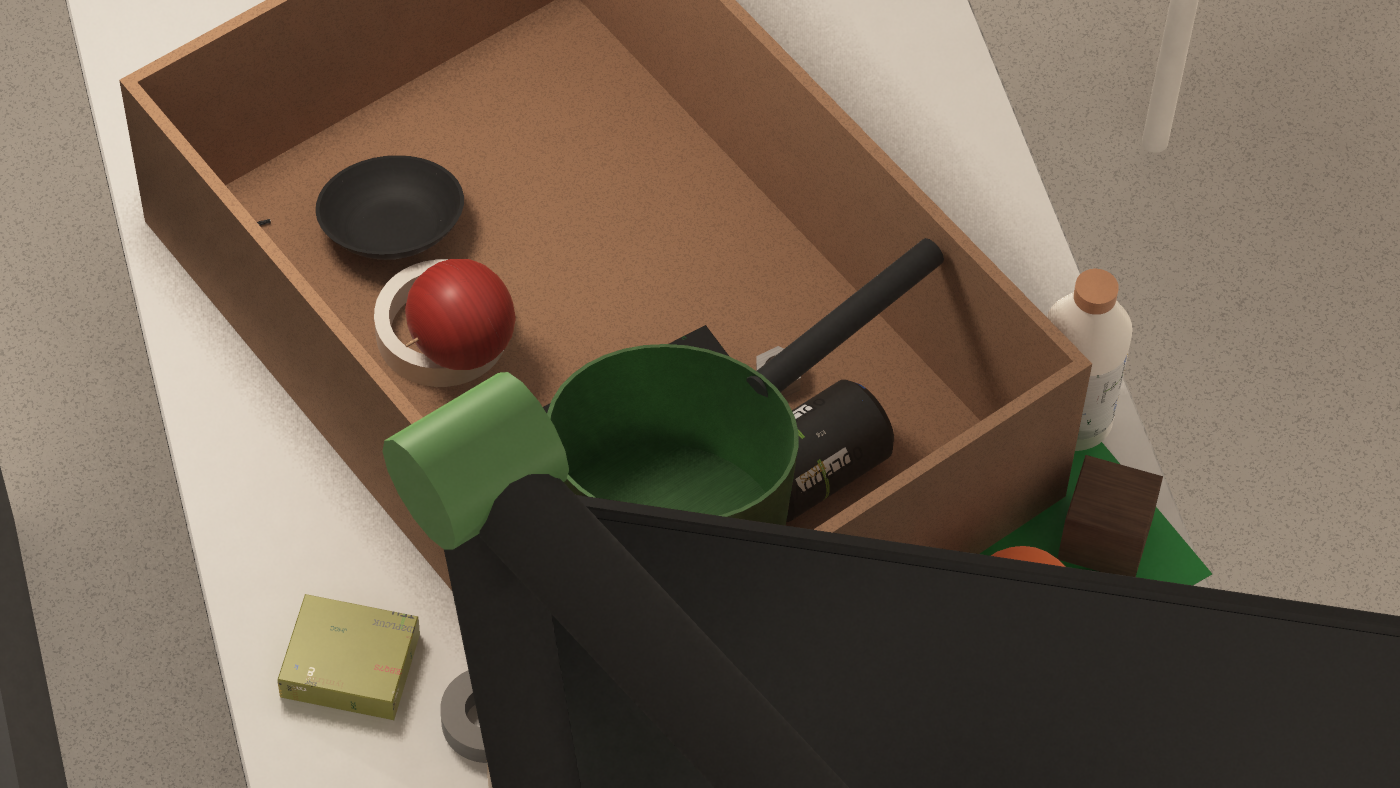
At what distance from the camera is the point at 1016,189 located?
2.72m

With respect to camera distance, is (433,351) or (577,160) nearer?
(433,351)

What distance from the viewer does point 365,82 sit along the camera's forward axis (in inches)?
107.26

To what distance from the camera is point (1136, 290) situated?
3699 mm

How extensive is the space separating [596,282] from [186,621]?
3.117ft

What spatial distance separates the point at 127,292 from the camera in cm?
367.0

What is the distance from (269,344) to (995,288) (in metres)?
0.53

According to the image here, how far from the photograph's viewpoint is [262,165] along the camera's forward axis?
2714 millimetres

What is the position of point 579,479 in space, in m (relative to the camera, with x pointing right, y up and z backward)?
(-0.084, -0.059, -2.473)

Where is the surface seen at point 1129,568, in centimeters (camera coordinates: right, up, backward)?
(30.3, -12.3, -251.6)

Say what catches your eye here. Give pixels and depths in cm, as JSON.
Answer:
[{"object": "box", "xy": [349, 657], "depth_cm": 245.2}]

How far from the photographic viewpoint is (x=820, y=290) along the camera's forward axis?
104.72 inches

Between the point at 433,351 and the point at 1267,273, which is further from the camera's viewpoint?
the point at 1267,273

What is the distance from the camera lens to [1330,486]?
140.55 inches

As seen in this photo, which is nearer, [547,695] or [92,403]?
[547,695]

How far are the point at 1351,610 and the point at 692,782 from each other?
46.8 cm

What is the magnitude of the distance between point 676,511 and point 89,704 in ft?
5.13

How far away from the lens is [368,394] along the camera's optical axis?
2.43 metres
